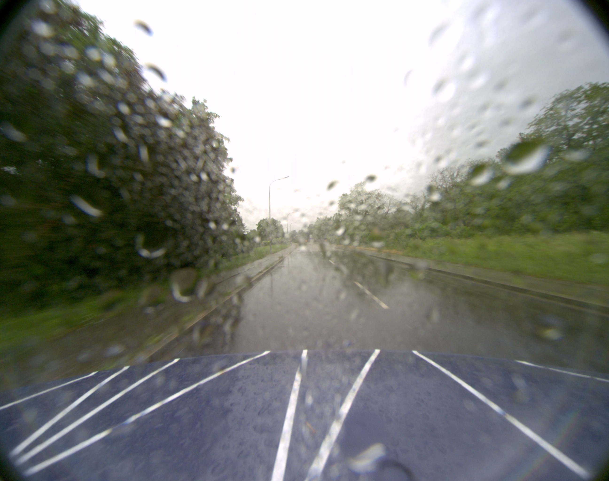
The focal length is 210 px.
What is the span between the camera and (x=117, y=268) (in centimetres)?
607

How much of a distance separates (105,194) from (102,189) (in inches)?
5.9

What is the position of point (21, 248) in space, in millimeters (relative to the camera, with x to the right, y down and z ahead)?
(-4559, 91, 3436)

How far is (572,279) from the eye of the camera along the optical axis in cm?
620

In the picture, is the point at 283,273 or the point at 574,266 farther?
the point at 283,273

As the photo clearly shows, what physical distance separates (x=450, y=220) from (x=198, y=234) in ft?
222

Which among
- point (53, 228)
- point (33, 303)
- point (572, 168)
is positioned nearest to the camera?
point (53, 228)

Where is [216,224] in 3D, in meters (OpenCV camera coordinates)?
(-3.65, -0.74, 8.75)

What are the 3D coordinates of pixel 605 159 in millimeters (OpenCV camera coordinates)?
(22781, -6362, 16256)

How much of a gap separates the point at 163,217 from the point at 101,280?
8.54ft

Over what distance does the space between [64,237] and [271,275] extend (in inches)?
334

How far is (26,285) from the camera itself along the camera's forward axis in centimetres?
417

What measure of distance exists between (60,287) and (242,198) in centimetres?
1606

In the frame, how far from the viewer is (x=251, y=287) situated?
302 inches

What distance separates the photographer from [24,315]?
14.4 ft

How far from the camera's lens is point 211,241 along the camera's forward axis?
9.61m

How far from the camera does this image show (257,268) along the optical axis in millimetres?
12354

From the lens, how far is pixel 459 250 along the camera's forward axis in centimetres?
1158

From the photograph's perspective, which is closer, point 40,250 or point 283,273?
point 40,250

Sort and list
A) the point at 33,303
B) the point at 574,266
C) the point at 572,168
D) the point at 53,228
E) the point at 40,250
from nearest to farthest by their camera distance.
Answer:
the point at 40,250 < the point at 53,228 < the point at 33,303 < the point at 574,266 < the point at 572,168

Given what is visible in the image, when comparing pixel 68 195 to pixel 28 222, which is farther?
pixel 68 195

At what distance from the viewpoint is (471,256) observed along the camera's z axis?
34.5ft

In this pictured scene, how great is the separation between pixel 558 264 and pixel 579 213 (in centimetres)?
1911
